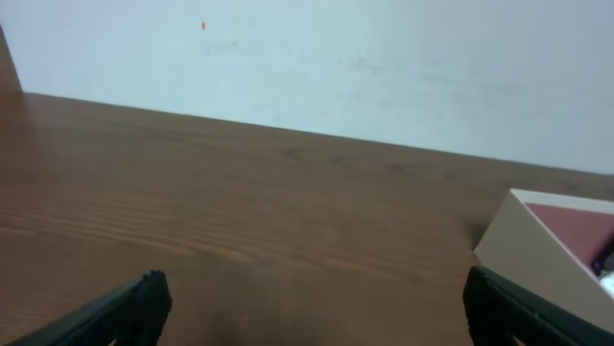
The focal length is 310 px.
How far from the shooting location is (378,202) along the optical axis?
1.476ft

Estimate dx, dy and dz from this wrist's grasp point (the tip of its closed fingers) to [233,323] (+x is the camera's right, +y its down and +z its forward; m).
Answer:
(-0.063, 0.093, 0.167)

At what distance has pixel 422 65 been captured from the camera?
55.0cm

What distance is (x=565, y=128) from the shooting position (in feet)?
2.00

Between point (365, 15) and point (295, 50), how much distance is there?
12.7cm

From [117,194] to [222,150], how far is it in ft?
0.57

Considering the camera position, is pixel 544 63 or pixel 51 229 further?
pixel 544 63

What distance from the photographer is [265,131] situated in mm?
604

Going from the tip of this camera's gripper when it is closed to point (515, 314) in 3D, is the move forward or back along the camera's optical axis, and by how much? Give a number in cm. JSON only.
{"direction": "back", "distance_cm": 2.4}

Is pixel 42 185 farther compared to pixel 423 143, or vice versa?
pixel 423 143

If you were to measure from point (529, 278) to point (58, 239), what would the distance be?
459 millimetres

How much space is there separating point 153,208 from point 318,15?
0.39m

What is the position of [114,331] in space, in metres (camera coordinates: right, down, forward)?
(-0.045, 0.036, 0.071)

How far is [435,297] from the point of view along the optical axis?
0.32m

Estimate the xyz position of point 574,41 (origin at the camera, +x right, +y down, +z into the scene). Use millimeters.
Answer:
(453, -225, 526)

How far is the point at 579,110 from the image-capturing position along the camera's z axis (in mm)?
588

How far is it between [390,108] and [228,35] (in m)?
0.32

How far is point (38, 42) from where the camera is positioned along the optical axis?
0.54 metres

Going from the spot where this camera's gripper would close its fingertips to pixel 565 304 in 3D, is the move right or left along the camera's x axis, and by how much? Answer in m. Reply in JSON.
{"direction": "right", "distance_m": 0.203}

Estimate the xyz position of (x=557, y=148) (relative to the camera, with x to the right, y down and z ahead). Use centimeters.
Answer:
(51.1, -5.2, 63.2)

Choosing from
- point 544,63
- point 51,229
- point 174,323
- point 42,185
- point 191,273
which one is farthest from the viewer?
point 544,63

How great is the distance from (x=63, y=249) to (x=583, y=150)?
881mm

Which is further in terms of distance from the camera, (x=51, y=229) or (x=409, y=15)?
(x=409, y=15)

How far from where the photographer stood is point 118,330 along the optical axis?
7.2 centimetres

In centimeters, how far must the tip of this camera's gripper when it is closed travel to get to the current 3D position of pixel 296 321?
20.1

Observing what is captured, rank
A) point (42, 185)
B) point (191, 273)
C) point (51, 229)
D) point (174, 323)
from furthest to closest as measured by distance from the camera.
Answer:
1. point (42, 185)
2. point (51, 229)
3. point (191, 273)
4. point (174, 323)

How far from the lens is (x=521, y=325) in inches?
2.76
